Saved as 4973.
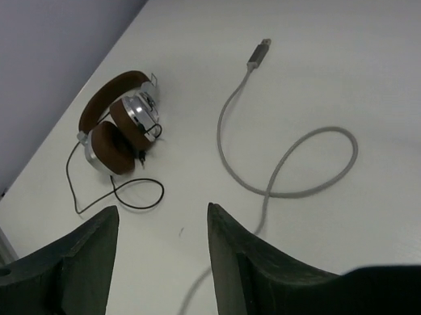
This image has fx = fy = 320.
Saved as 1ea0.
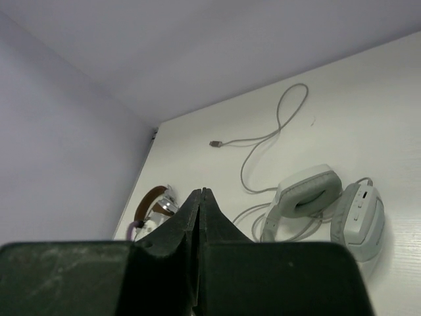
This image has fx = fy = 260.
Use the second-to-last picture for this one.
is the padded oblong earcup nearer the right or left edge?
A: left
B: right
A
